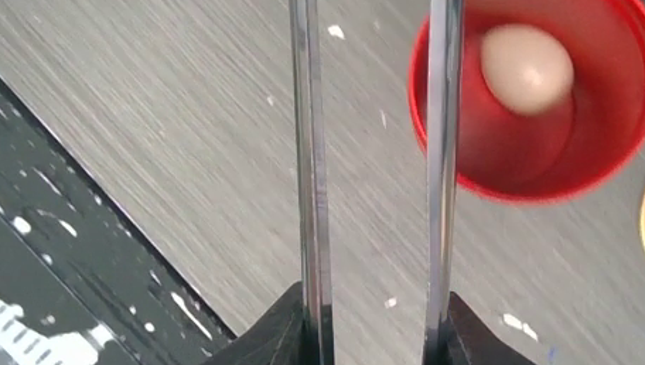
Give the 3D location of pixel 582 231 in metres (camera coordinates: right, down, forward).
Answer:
(0.174, 0.032, 0.393)

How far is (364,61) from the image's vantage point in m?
0.413

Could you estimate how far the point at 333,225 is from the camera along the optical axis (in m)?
0.418

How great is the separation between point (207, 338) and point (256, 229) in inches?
3.36

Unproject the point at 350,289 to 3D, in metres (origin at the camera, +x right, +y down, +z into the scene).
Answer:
(0.020, 0.074, 0.417)

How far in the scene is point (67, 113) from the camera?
0.444 meters

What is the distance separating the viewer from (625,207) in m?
0.388

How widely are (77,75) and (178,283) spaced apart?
15.8 cm

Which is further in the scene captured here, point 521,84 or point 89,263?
point 89,263

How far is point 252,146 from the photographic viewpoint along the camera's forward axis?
0.425 m

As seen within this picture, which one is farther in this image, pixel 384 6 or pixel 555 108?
pixel 384 6

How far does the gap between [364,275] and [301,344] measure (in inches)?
11.67

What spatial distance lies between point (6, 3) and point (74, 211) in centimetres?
14.8

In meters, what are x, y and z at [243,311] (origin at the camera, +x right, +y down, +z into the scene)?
(-0.053, 0.091, 0.429)

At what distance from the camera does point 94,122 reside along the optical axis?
0.442 metres

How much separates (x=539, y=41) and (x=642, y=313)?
0.200 metres

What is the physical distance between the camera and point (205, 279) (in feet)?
1.419

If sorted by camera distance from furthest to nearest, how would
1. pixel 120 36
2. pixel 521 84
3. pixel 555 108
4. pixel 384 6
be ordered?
1. pixel 120 36
2. pixel 384 6
3. pixel 555 108
4. pixel 521 84

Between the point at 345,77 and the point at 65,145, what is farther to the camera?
the point at 65,145

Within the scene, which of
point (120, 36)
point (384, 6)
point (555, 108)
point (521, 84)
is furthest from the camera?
point (120, 36)

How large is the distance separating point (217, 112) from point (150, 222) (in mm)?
90

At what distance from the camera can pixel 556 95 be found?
342 mm

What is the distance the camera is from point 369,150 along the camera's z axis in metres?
0.413
